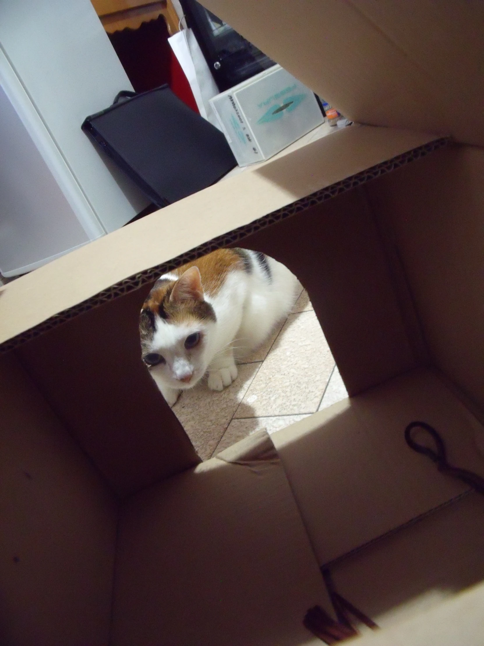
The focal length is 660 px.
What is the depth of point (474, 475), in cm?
63.6
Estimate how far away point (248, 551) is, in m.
0.653
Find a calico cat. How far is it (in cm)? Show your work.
Position in the image: (211, 317)
Endpoints: (150, 369), (280, 263)
Apparent size = sqrt((280 - 150)^2 + (369 - 263)^2) = 168 px
Real size: about 26.0 cm
Depth = focal length * real size / apparent size = 660 * 26.0 / 168 = 102.1 cm
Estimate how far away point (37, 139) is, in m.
1.352
